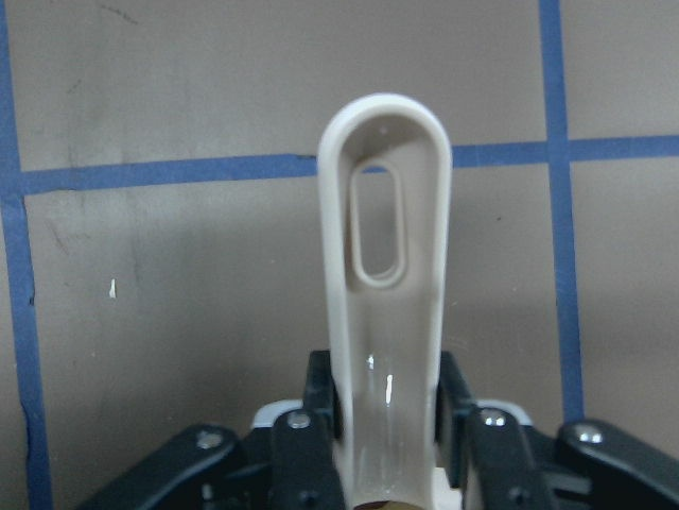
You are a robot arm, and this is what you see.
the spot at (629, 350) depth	0.225 meters
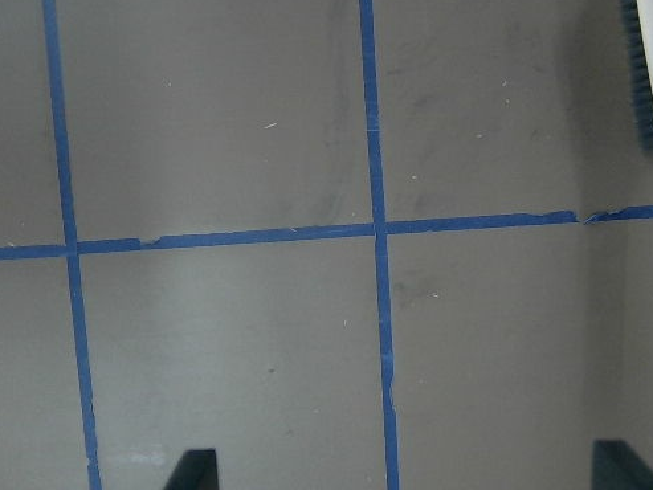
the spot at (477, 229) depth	0.476 meters
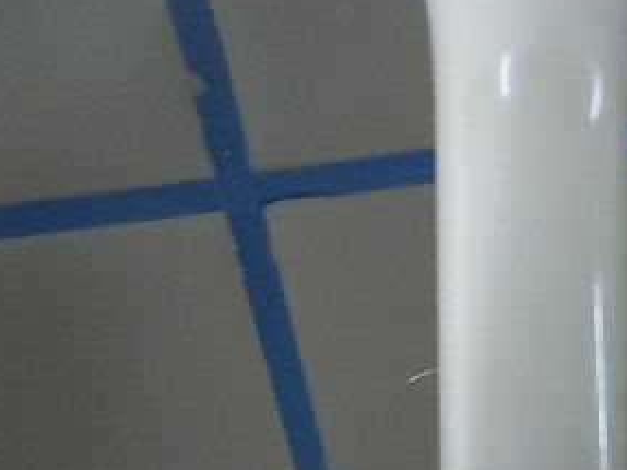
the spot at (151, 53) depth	0.247 meters
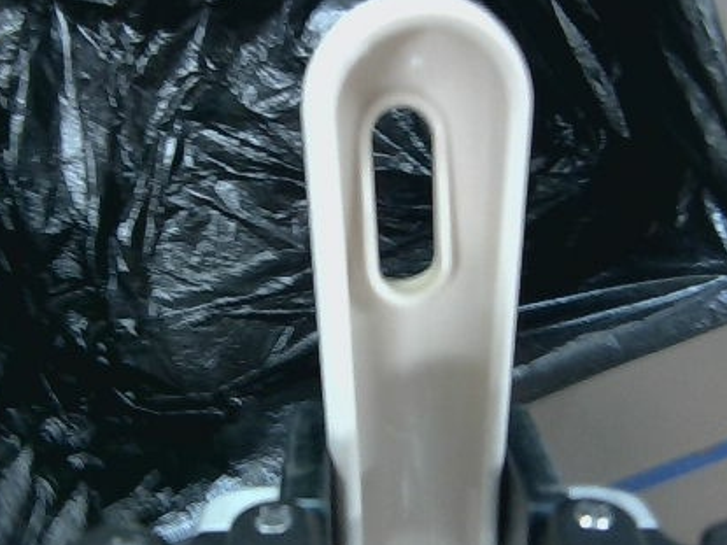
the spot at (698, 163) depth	0.318 meters
